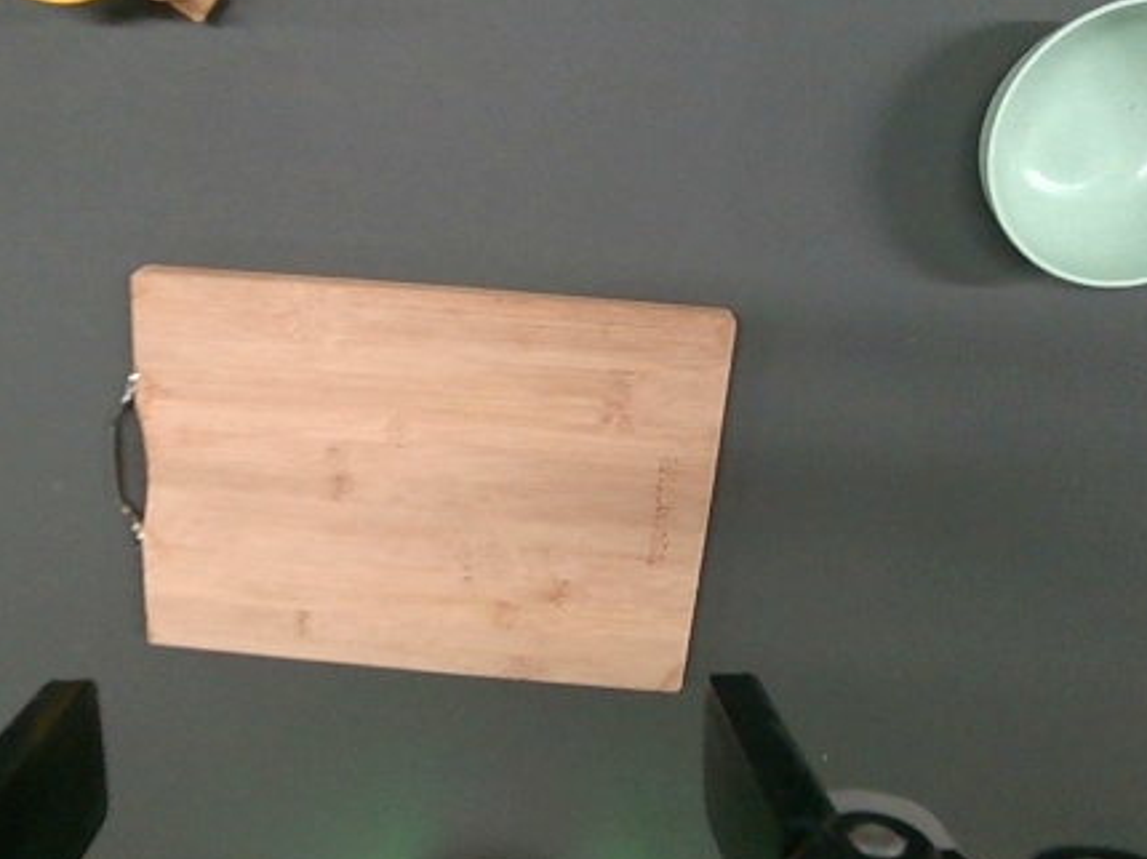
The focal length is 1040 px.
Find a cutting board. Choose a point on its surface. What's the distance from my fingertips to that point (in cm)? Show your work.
Where the fingertips would meet: at (407, 743), depth ≈ 16.4 cm
Cutting board: at (454, 481), depth ≈ 59.4 cm
Forward = object depth - fingertip depth = 59.4 - 16.4 = 43.0 cm
Right of the fingertips ≈ 0.0 cm
Down from the fingertips ≈ 1.1 cm
Straight-line distance = sqrt(forward^2 + right^2 + down^2) = sqrt(43.0^2 + 0.0^2 + 1.1^2) = 43.0 cm
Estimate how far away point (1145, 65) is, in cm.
49.7
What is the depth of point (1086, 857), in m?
0.101
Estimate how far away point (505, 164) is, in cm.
55.1
